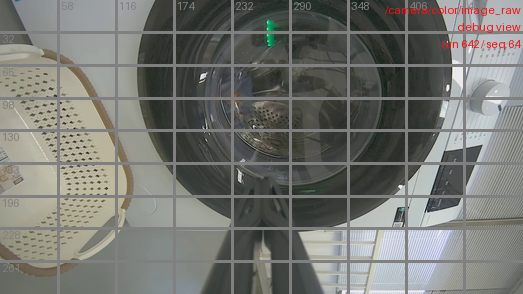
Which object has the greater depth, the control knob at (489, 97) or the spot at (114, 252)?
the spot at (114, 252)
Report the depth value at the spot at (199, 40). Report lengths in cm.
roughly 30.7 centimeters
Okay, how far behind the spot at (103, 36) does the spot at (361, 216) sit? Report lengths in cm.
roughly 11.1 centimeters
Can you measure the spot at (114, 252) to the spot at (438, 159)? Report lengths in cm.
roughly 72.5 centimeters
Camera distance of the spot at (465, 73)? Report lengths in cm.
roughly 29.7 centimeters
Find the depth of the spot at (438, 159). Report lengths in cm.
roughly 36.7 centimeters
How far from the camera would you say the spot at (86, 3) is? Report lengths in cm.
roughly 32.0 centimeters
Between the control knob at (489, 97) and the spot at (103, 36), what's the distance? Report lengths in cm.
roughly 58.5 centimeters
